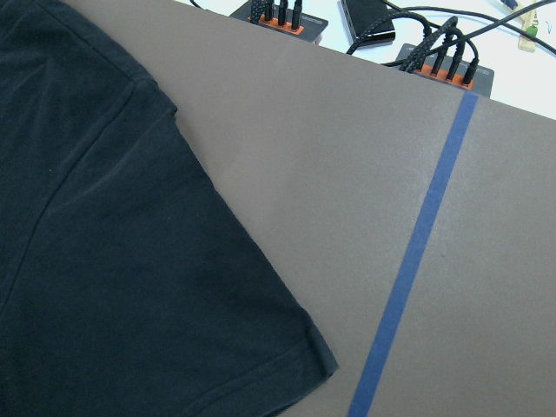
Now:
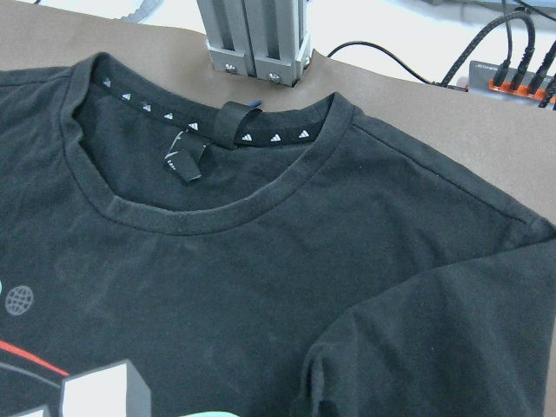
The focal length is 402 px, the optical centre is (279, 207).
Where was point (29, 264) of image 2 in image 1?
out of view
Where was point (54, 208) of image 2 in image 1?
out of view
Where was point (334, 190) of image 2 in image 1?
[11, 53]
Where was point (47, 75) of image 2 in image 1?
out of view
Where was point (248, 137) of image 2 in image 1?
out of view
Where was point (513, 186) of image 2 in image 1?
[154, 61]
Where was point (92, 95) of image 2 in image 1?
out of view
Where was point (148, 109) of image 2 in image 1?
out of view
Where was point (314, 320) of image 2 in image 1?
out of view
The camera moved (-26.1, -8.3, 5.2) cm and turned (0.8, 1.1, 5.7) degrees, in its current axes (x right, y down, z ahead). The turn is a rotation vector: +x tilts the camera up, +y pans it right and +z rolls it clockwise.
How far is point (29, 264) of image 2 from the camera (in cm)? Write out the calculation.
Same point in image 1: out of view, so can't triangulate
Estimated depth ~ 25.2 cm
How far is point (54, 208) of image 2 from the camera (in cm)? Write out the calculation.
Same point in image 1: out of view, so can't triangulate
Estimated depth ~ 26.4 cm
